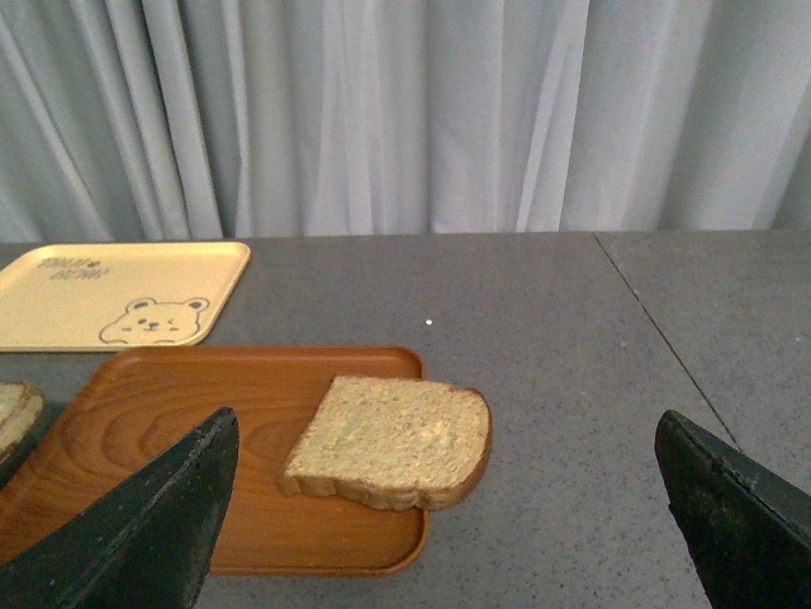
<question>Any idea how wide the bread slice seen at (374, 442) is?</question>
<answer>The estimated width of the bread slice seen at (374, 442) is 141 mm.</answer>
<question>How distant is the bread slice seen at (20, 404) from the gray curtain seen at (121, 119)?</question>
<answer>From the gray curtain seen at (121, 119) to the bread slice seen at (20, 404) it is 411 mm.</answer>
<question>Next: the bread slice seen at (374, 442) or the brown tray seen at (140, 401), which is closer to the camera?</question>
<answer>Looking at the bread slice seen at (374, 442) and the brown tray seen at (140, 401), the camera sits closer to the bread slice.</answer>
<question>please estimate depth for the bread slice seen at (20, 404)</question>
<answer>The distance between the lens and the bread slice seen at (20, 404) is 362 mm.</answer>
